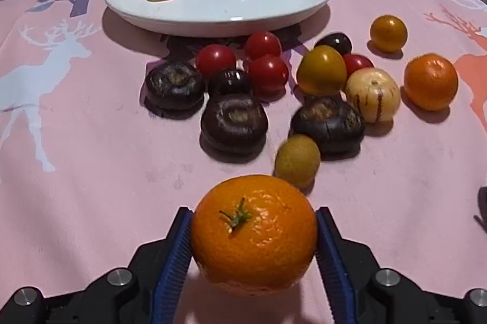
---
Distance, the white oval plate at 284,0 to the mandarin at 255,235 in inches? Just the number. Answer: 12.3
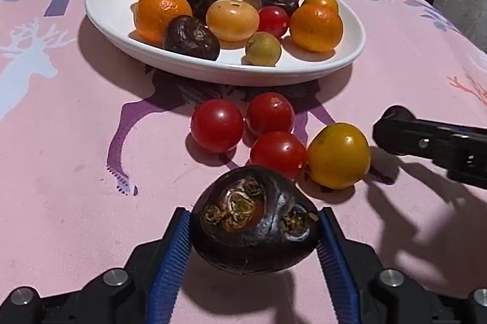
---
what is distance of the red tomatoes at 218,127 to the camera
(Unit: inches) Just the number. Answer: 6.8
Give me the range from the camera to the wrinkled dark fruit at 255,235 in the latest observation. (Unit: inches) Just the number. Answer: 4.2
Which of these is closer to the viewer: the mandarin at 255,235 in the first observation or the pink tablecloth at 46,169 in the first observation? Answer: mandarin
